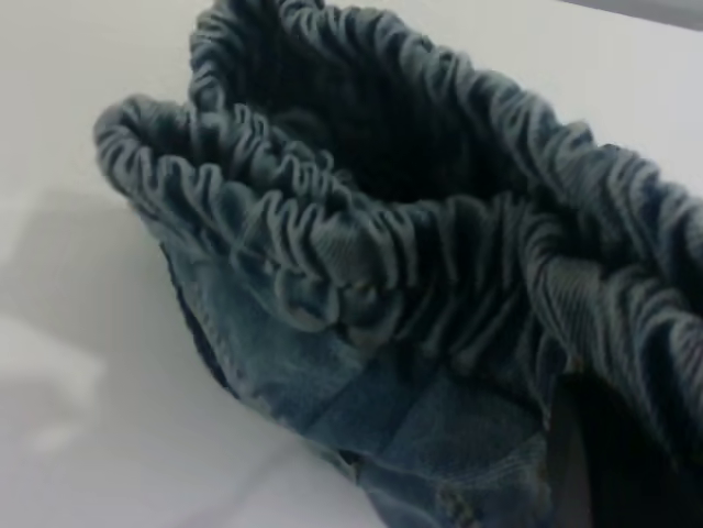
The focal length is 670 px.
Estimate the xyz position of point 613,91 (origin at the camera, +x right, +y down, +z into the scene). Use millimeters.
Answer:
(167, -118, 446)

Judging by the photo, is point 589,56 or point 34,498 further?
point 589,56

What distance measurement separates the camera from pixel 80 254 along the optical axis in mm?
268

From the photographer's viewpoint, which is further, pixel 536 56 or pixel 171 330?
pixel 536 56

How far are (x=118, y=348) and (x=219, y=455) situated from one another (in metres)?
0.059

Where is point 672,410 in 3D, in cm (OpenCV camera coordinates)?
(4.8, 2.1, 10.3)

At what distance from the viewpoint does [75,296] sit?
10.37 inches

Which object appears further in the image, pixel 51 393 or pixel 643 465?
pixel 51 393

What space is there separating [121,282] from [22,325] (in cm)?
3.8

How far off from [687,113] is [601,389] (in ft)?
1.386

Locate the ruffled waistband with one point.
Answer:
(363, 241)

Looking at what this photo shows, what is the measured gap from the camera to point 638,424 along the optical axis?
10.7 cm

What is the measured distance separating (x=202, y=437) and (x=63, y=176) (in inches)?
4.73

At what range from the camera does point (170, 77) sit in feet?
1.023

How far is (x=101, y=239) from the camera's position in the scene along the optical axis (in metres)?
0.273

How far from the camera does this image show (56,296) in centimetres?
26.1

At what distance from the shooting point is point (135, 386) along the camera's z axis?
0.264 metres

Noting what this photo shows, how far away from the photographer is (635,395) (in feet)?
0.355
